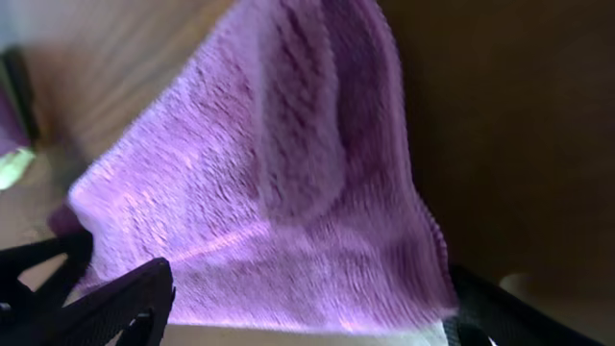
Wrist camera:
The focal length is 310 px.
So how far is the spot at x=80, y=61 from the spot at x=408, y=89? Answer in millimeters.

235 mm

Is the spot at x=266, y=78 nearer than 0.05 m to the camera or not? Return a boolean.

false

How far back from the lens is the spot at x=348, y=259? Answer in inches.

4.1 in

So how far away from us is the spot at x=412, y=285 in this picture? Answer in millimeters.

92 mm

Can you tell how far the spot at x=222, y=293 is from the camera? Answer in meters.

0.151 m

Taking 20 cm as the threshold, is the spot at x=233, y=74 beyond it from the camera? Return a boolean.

false

